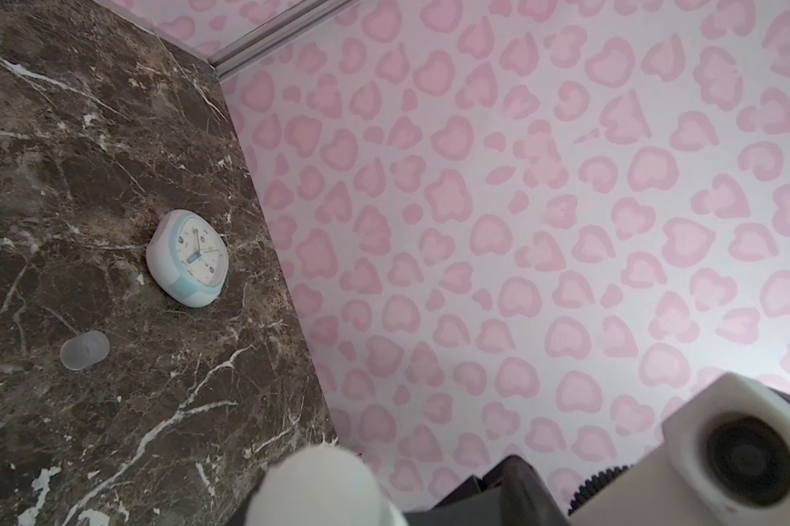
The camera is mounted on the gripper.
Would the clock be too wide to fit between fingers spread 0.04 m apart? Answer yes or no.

yes

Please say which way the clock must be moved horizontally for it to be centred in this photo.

right

